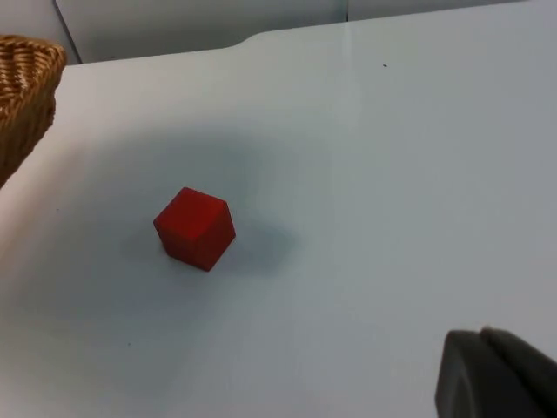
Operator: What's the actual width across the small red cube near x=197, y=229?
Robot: Approx. 6.9 cm.
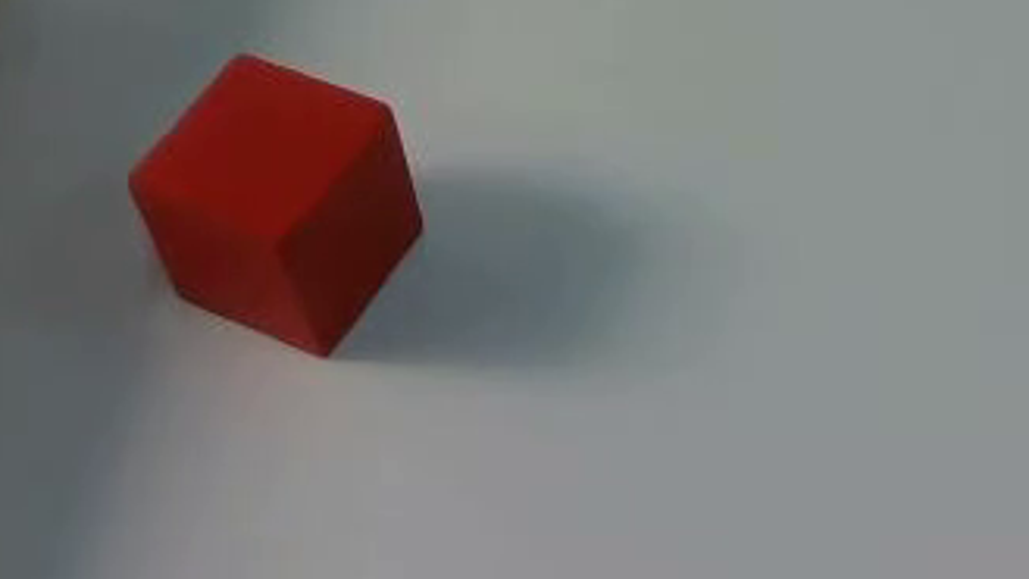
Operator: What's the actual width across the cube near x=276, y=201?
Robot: Approx. 6.8 cm.
